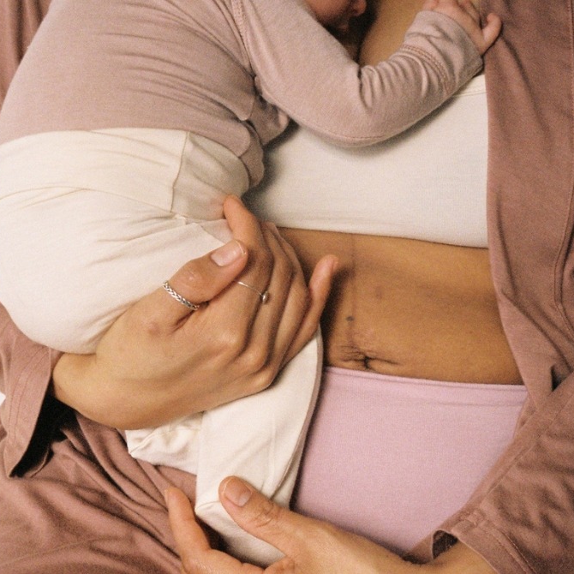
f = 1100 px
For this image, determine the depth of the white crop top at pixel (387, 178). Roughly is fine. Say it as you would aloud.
Fifty-eight centimetres.
